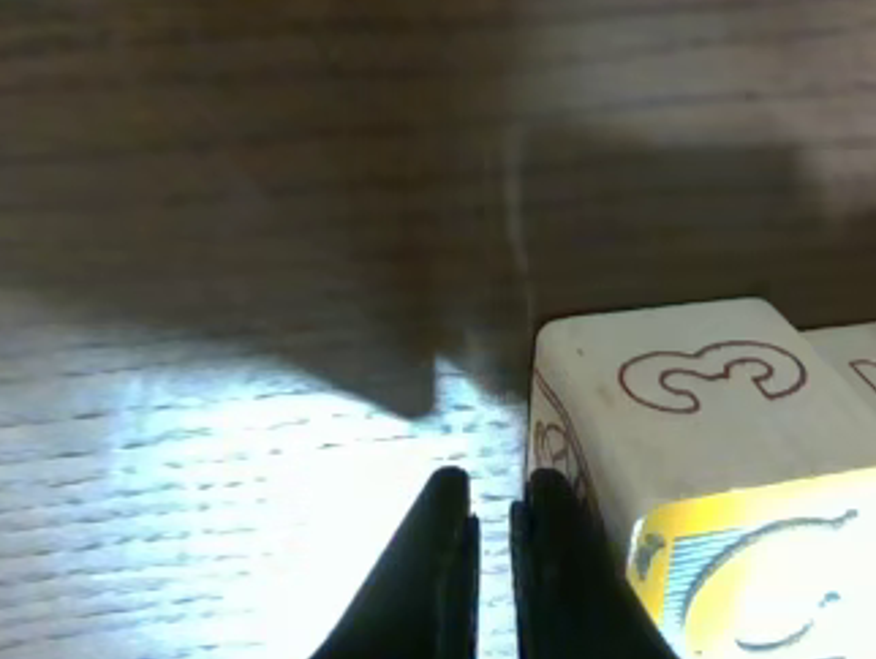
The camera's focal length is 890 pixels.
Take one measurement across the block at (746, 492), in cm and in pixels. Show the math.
Real span ~ 4.3 cm
Opposite edges: (600, 317), (870, 641)
Span in the image = sqrt((870 - 600)**2 + (641 - 317)**2) = 422 px
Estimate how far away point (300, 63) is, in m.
0.084
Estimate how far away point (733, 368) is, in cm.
9.5
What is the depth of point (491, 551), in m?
0.116
